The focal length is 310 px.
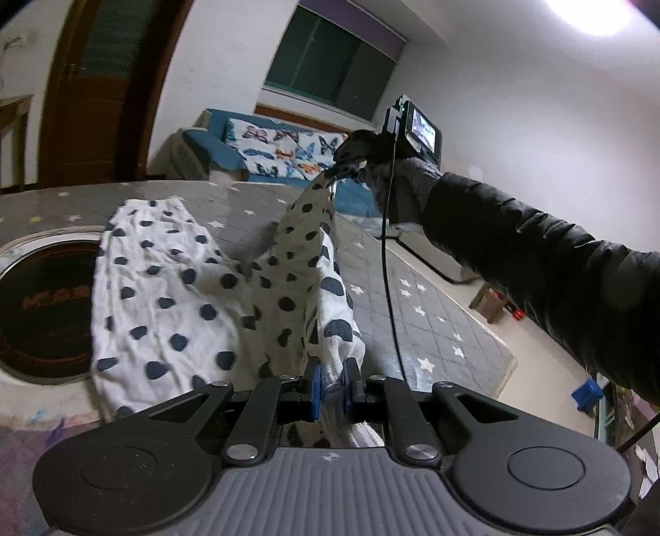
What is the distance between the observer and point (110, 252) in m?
0.300

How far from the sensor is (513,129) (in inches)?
92.29

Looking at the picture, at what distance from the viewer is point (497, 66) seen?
7.400ft

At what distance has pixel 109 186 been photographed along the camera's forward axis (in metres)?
0.445

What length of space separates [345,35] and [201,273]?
3601mm

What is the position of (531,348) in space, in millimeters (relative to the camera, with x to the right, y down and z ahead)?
(1690, 489, 2180)

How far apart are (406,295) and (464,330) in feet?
0.375

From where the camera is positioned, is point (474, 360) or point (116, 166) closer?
point (474, 360)

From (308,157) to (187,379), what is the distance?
2384mm

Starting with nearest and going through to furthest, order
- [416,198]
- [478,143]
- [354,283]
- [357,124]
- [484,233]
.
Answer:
[484,233] → [416,198] → [354,283] → [478,143] → [357,124]

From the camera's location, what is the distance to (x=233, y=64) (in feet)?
5.496

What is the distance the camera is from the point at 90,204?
0.375 metres

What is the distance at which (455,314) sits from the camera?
0.502m

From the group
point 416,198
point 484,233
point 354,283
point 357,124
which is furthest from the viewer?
point 357,124

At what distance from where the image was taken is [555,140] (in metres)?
2.052

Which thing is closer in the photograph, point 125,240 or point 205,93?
point 125,240

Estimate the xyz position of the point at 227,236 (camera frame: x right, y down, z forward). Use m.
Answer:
(-0.160, -0.082, 0.447)

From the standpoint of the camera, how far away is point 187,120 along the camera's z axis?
1.761 m

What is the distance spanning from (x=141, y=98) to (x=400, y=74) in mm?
3059

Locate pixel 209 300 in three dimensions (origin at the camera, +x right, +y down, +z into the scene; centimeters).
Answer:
(-13.2, 1.1, 31.4)

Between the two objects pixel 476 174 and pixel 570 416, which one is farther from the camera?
pixel 476 174

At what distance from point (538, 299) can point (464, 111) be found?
3345mm

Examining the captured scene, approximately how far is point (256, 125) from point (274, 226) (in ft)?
6.047
